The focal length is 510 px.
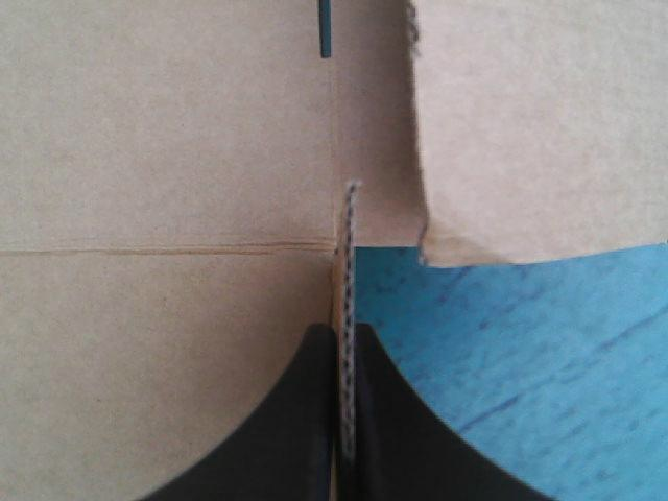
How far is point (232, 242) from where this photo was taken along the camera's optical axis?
0.17 m

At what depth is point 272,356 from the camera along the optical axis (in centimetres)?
17.1

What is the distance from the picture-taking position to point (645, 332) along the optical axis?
0.537ft

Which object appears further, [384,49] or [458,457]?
[384,49]

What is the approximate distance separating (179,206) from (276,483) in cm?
12.3

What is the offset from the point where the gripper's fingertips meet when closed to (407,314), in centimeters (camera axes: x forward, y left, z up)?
(4.7, -2.3, 0.3)

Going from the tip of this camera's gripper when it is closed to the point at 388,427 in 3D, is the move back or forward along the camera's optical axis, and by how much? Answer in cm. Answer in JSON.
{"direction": "back", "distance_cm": 4.5}

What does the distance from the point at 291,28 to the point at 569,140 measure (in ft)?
0.30

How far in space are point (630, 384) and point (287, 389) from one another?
0.13m

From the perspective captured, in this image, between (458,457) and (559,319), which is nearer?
(458,457)

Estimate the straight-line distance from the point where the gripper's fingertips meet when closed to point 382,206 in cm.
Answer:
6.0

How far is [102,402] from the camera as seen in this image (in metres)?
0.18

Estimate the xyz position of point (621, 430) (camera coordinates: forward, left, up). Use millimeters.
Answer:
(167, -93, -66)

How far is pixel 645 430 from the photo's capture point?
167 mm

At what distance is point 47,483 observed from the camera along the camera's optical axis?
180 mm

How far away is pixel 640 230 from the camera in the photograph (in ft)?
0.51

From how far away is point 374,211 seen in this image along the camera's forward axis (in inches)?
6.52

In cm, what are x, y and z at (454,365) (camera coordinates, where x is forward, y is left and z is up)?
(17.0, -4.0, -4.6)

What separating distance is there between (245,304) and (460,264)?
7.1 centimetres

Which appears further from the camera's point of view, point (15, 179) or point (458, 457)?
point (15, 179)

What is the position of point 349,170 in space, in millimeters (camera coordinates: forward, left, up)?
(165, -5, 18)

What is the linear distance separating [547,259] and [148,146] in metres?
0.13

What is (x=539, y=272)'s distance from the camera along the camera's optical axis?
0.17 meters

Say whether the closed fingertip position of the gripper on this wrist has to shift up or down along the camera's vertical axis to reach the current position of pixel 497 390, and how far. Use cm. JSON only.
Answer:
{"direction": "down", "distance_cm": 2.2}
